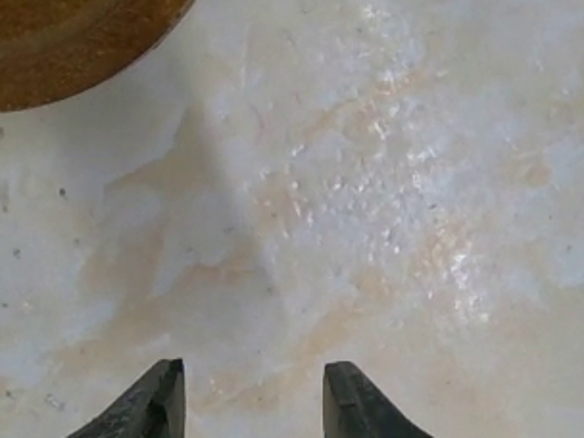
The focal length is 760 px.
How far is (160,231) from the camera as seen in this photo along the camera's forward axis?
175mm

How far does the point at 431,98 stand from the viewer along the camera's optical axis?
0.17m

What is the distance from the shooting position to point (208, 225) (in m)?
0.18

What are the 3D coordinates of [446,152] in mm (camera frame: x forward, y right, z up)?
(178, 36, 15)

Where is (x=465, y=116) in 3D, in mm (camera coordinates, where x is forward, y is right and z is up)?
(176, 40, 23)

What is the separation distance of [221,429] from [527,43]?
118mm

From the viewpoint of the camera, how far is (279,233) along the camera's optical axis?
17.8cm

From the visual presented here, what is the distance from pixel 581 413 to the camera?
0.20 meters

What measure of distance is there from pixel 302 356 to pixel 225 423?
0.03 m

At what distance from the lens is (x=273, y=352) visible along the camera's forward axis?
0.18m

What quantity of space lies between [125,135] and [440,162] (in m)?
0.07

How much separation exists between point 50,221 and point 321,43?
7.3 centimetres

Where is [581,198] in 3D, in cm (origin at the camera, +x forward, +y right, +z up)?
(18.5, 7.0, 0.5)

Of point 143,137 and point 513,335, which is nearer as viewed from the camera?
point 143,137

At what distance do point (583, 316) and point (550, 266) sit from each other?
0.057 ft

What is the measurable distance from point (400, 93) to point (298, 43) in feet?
0.08

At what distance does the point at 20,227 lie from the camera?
0.17 metres

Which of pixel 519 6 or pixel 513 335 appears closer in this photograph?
pixel 519 6

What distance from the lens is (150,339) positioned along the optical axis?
0.18 metres

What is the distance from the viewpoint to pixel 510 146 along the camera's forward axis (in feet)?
0.59

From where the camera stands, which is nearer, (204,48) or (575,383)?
(204,48)
